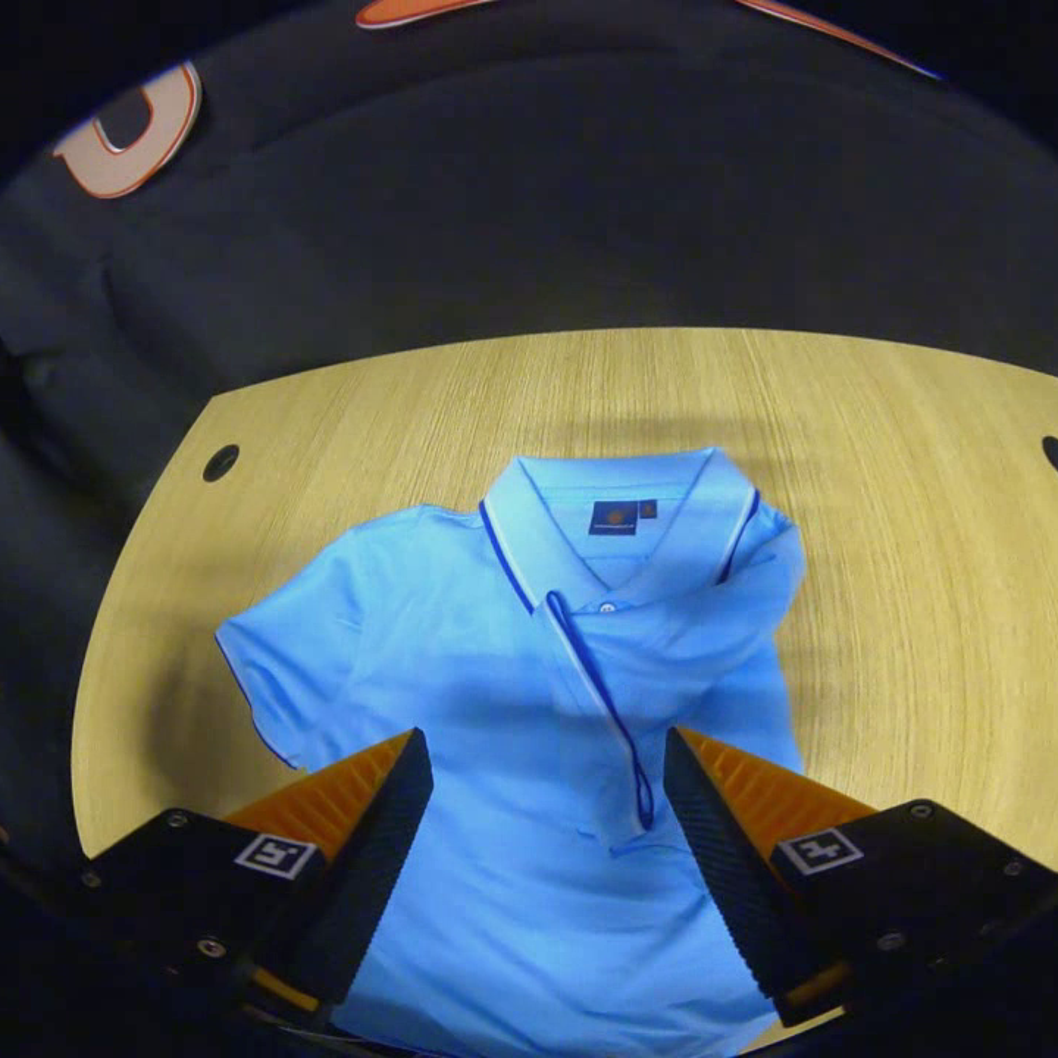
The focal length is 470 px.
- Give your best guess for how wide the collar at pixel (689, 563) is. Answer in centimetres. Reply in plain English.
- The width of the collar at pixel (689, 563) is 15.7 centimetres.
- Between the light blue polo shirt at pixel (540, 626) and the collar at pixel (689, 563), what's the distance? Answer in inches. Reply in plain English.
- The actual distance between the light blue polo shirt at pixel (540, 626) and the collar at pixel (689, 563) is close to 3.7 inches.
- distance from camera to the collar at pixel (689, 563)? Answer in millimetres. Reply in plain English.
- In this image, the depth of the collar at pixel (689, 563) is roughly 259 millimetres.
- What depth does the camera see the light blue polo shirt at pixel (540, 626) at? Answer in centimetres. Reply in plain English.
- Relative to the camera, the light blue polo shirt at pixel (540, 626) sits at a depth of 26.1 centimetres.
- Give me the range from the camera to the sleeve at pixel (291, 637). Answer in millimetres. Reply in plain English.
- The sleeve at pixel (291, 637) appears at a camera distance of 291 millimetres.
